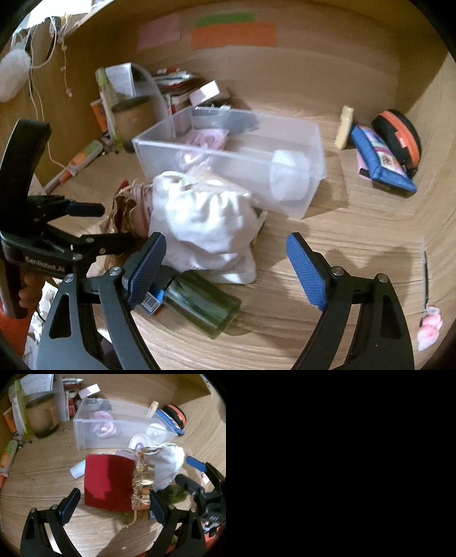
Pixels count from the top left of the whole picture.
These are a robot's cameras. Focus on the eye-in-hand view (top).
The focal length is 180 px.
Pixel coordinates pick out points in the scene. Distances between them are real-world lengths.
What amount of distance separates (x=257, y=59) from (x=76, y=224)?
1.576ft

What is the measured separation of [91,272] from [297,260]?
0.724ft

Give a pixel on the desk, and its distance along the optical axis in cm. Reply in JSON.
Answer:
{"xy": [356, 228], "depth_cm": 18.3}

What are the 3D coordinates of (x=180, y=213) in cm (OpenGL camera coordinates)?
(-3.0, -1.6, -11.3)

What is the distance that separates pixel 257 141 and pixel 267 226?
0.18 m

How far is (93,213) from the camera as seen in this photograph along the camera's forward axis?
17.8 cm

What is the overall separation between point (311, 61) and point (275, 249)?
1.251 ft

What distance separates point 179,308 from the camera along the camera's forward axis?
11.0 cm

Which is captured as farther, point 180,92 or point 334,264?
point 180,92

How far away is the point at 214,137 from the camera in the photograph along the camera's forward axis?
0.32 meters

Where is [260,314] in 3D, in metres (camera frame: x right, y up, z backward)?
(0.031, -0.111, -0.126)

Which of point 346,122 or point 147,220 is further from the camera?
point 346,122

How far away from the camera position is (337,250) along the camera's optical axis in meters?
0.17

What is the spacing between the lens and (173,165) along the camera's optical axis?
0.23 meters

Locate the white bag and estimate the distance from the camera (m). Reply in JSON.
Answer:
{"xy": [205, 222], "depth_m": 0.113}

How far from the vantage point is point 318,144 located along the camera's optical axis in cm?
20.6

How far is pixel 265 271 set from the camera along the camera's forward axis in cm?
15.9

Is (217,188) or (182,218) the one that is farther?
(217,188)

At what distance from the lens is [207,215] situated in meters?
0.11
